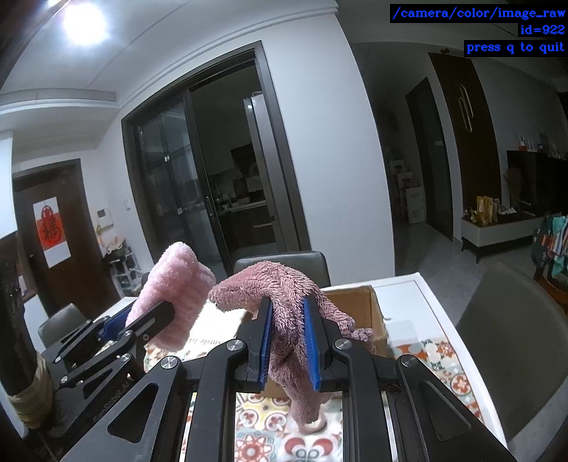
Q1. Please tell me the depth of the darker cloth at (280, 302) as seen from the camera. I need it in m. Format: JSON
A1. {"answer_m": 0.12}

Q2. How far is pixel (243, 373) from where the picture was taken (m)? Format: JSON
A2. {"answer_m": 0.07}

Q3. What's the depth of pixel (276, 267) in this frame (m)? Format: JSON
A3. {"answer_m": 0.13}

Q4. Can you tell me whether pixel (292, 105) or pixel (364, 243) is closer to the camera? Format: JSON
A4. {"answer": "pixel (292, 105)"}

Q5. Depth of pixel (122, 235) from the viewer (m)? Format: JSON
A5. {"answer_m": 1.90}

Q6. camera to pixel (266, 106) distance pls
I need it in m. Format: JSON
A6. {"answer_m": 1.30}

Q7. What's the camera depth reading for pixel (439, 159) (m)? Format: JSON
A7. {"answer_m": 2.16}

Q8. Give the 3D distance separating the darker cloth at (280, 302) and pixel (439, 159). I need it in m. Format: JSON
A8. {"answer_m": 3.04}

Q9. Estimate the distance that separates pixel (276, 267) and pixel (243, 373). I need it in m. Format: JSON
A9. {"answer_m": 0.08}

